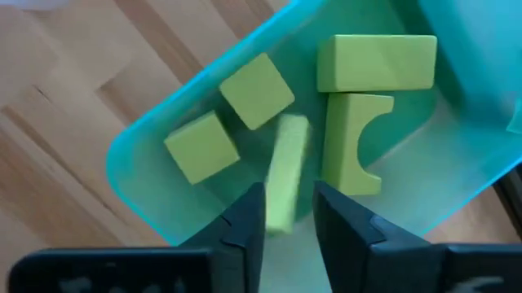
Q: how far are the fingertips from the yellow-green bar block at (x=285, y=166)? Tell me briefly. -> Straight-line range from the fingertips to the yellow-green bar block at (x=285, y=166): 2.8 cm.
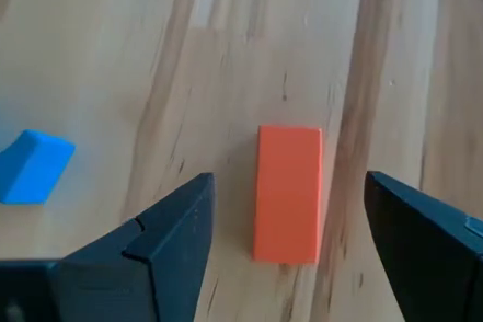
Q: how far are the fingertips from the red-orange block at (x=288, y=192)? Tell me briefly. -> Straight-line range from the fingertips to the red-orange block at (x=288, y=192): 5.1 cm.
